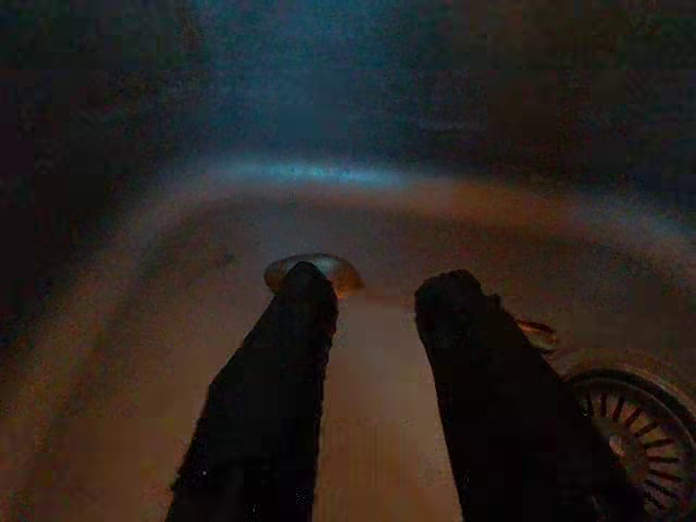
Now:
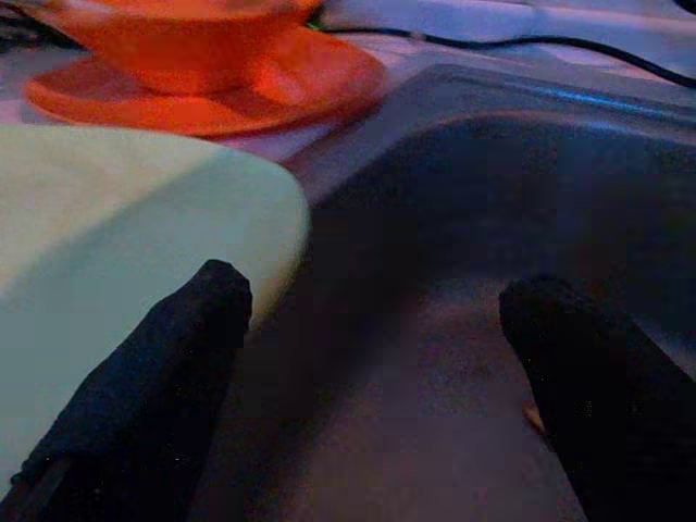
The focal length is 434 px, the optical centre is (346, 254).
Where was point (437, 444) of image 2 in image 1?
[166, 351]
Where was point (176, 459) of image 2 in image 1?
on the gripper
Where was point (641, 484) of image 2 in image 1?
on the gripper
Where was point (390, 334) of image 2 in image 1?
[90, 252]
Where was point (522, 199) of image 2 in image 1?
[175, 46]
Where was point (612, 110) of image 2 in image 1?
out of view
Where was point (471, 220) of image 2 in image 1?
[126, 88]
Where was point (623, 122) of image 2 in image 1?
out of view
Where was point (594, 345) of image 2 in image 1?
on the gripper
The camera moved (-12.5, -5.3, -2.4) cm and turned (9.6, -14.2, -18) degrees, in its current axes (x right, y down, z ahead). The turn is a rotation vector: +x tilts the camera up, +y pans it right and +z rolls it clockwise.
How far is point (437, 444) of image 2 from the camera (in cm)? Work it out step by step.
Same point in image 1: (166, 351)
Lens distortion: small
Without the rotation = (166, 351) rotated by (-9.6, 14.2, 18) degrees = (246, 376)
Disparity in x = 246 − 437 = -191 px
Pixels from centre = 246 − 346 = -100 px
Depth = (focal length × move right − pixels from centre × move ahead) / disparity = (434 × (-12.5) − (-100) × (-2.4)) / (-191) = (-5425 − 240) / (-191) = -5665 / (-191) = 29.7 cm
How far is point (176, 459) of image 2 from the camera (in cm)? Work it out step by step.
Same point in image 1: it moves with the camera, so can't triangulate
Depth ≈ 6.5 cm
